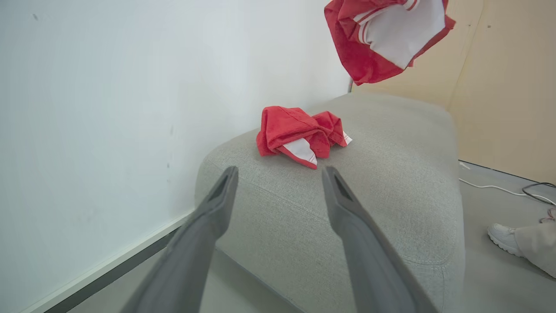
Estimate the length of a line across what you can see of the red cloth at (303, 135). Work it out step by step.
Real span ≈ 19.4 cm
Edges: (261, 126), (346, 145)
Span in pixels = sqrt((346 - 261)^2 + (145 - 126)^2) = 87 px
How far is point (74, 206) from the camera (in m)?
0.414
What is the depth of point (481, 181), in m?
1.125
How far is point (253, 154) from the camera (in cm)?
46.2
